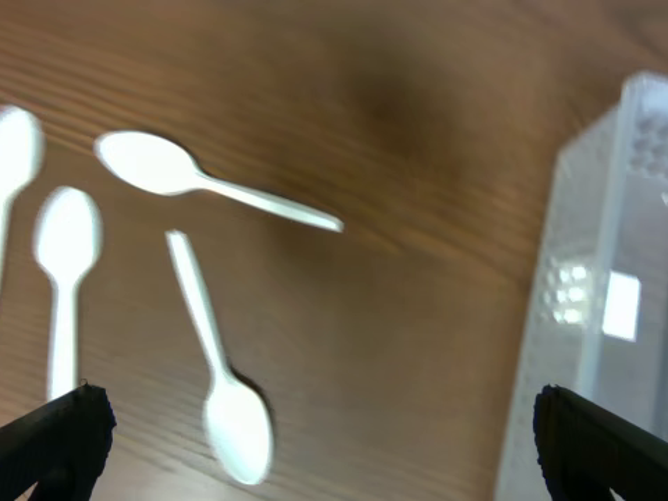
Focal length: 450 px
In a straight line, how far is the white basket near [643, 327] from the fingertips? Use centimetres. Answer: Straight-line range from the fingertips to the white basket near [643, 327]: 33.2 cm.
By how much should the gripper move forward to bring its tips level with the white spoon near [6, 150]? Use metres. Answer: Depth-wise, along the approach, the white spoon near [6, 150] lies in front of the fingers by 0.243 m.
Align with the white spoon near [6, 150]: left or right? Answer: To grasp the white spoon near [6, 150], the jaws have to slide left.
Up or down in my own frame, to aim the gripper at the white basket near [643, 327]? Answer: For pointing at the white basket near [643, 327], the required vertical shift in the end effector's frame is down.
